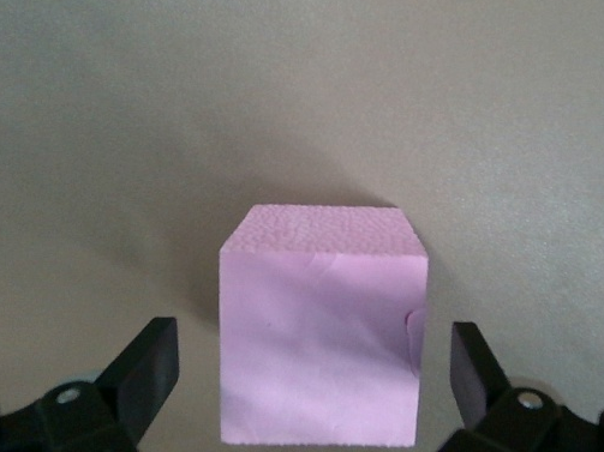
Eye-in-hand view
- gripper translation to the pink block @ [321, 331]: right: 0.1 inches, up: 0.7 inches and back: 1.0 inches
